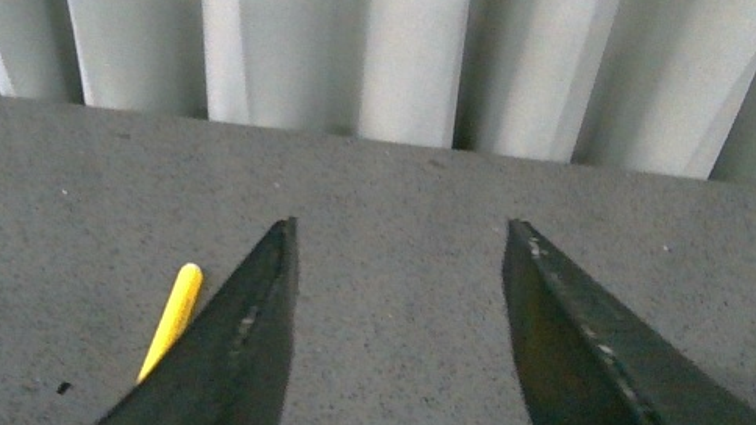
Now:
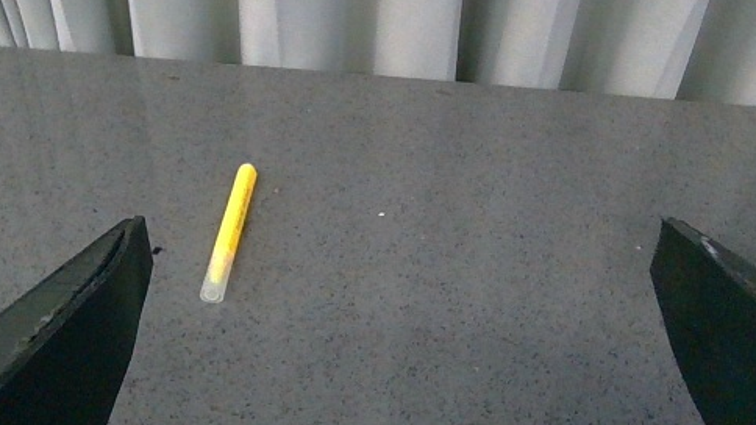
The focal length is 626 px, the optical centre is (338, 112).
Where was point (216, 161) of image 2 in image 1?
[157, 254]
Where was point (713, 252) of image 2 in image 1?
on the gripper
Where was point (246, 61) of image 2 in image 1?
[211, 116]
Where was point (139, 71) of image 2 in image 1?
[85, 125]
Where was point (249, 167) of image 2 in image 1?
[193, 269]
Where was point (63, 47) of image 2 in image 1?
[3, 91]
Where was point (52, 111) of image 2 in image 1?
out of view
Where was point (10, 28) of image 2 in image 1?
out of view
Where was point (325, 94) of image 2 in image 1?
[298, 163]
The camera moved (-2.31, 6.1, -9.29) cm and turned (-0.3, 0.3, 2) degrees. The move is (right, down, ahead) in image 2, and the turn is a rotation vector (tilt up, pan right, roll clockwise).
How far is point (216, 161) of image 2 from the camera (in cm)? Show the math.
Same point in image 1: (157, 254)
Lens distortion: small
Corrected for the turn = (157, 254) rotated by (0.3, -0.3, -2) degrees = (159, 257)
Disparity in y = 257 - 161 = 96 px
Pixels from centre = 257 - 112 = 145 px
Depth = (focal length · move down - pixels from centre · move ahead) / disparity = (626 · 6.1 - 145 · (-9.29)) / 96 = (3818.6 - (-1347.05)) / 96 = 5165.65 / 96 = 53.8 cm
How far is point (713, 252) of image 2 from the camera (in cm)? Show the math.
Same point in image 1: it moves with the camera, so can't triangulate
Depth ≈ 8.8 cm
